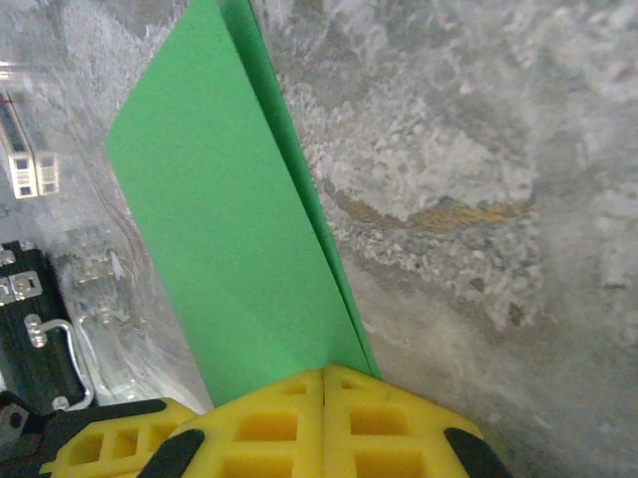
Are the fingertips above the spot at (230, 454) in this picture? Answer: Yes.
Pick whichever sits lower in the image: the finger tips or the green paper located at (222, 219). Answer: In the image, the finger tips appear lower than the green paper located at (222, 219).
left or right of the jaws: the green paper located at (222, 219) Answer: I'm going with left.
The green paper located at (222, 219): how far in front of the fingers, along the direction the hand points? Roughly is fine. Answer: Looks like 4 cm.
